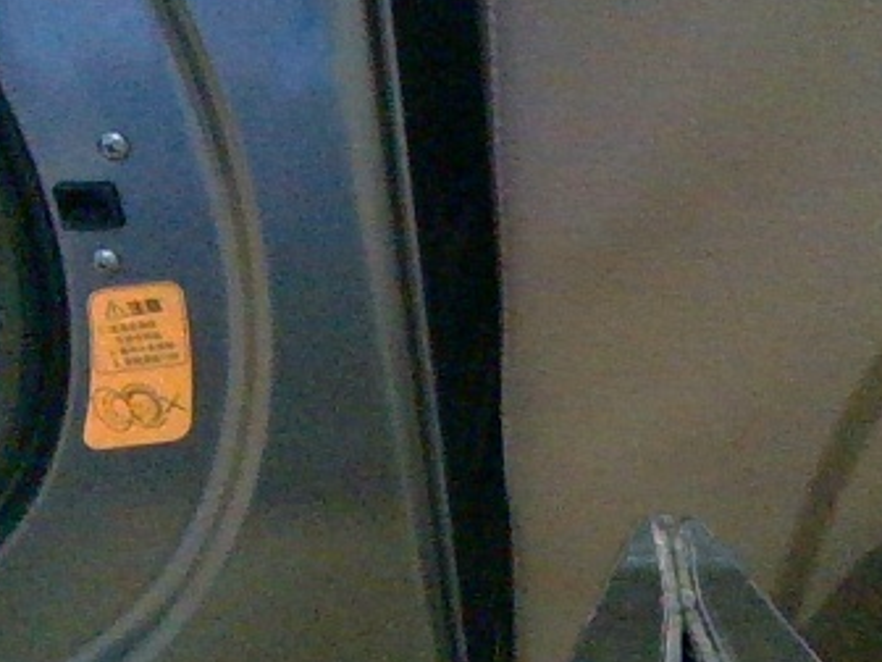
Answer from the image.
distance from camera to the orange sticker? 33 cm
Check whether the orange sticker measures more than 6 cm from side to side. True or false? False
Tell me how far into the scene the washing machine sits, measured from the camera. 38 cm
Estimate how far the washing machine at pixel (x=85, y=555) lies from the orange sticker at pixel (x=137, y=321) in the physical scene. 11 cm
